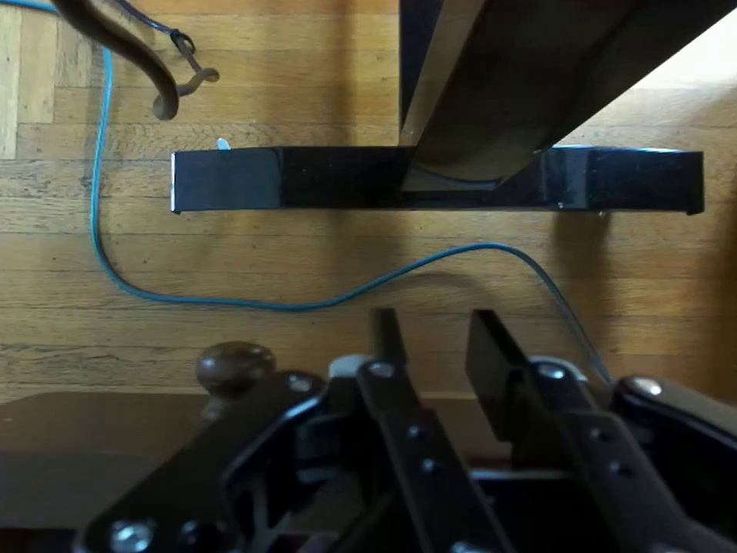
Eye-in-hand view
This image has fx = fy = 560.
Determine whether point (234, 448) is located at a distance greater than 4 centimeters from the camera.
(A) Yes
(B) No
A
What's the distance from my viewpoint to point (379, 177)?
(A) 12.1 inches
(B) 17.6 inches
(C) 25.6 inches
C
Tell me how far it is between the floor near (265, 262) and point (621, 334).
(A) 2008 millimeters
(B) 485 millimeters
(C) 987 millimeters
B
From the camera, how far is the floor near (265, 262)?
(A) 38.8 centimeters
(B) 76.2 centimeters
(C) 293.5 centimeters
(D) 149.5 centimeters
B
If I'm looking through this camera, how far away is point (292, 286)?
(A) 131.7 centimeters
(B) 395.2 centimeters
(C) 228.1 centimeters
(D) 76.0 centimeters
D
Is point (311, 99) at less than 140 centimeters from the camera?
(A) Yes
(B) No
A
